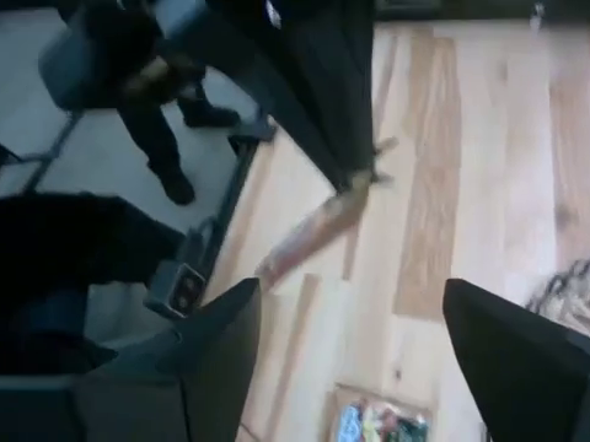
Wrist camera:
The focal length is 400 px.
**Question:** Which of the two, the spot at <280, 372> or the spot at <540, 332>, is further from the camera?
a) the spot at <540, 332>
b) the spot at <280, 372>
**Answer:** b)

**Question:** For this image, determine the depth of the spot at <588, 274>.
a) 6 inches
b) 13 inches
**Answer:** b)

**Question:** What is the Euclidean distance between the spot at <566, 230> and the spot at <588, 274>?
a) 3 inches
b) 5 inches
c) 2 inches
d) 8 inches
**Answer:** c)

**Question:** how far apart the spot at <226, 199> and the spot at <347, 287>
a) 10 inches
b) 7 inches
c) 3 inches
d) 5 inches
**Answer:** b)

**Question:** Would you say the spot at <226, 199> is behind the spot at <566, 230>, depth-wise, from the camera's view?
a) Yes
b) No
**Answer:** a)

**Question:** Need depth of the spot at <289, 124> from the camera.
a) 9 inches
b) 5 inches
c) 3 inches
d) 14 inches
**Answer:** b)

